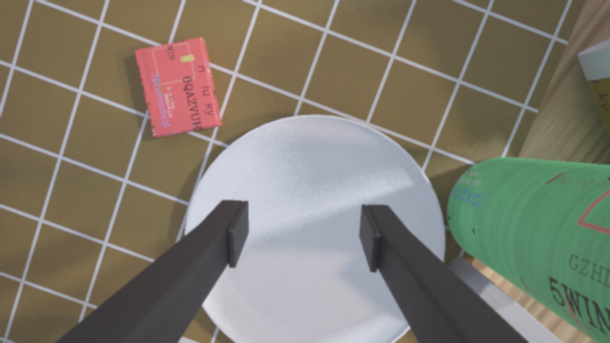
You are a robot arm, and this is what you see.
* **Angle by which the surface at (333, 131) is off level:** 21 deg
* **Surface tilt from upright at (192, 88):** 90 deg
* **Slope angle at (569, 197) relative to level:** 90 deg
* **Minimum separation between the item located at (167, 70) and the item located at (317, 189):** 1.4 centimeters
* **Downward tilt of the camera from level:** 85 deg
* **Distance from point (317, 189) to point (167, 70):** 11.4 centimeters
